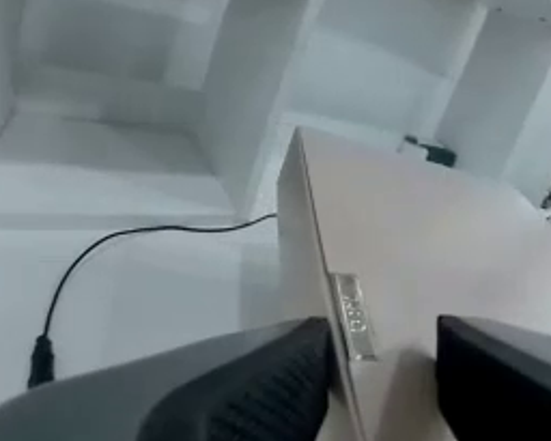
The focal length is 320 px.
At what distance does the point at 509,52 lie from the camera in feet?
2.053

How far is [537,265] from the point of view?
0.139 meters

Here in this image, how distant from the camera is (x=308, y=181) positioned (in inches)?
5.91

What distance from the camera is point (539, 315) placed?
0.115 metres

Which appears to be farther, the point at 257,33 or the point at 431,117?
the point at 431,117

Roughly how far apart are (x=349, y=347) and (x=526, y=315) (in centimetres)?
8.3

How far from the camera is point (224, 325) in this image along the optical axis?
253 mm

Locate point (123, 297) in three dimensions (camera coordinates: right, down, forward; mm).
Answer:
(-113, 58, 248)

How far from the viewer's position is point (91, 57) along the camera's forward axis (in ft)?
1.523

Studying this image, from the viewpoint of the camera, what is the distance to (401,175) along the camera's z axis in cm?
17.9

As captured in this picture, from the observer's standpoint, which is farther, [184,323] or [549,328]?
[184,323]

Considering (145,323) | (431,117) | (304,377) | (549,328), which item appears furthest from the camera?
(431,117)

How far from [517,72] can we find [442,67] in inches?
8.34

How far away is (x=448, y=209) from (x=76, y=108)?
0.488 meters

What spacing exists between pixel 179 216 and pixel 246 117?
12.2 cm

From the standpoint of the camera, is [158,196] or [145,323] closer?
[145,323]

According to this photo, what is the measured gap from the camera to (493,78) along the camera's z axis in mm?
676

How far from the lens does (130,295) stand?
250mm

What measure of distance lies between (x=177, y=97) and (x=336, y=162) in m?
0.410

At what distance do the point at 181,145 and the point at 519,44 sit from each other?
32.81 inches

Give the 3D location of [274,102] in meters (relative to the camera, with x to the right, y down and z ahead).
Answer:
(-0.004, -0.110, 0.297)

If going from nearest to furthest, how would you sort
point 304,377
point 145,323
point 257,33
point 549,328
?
point 304,377
point 549,328
point 145,323
point 257,33

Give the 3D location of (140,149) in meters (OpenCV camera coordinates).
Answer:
(-0.174, -0.085, 0.418)
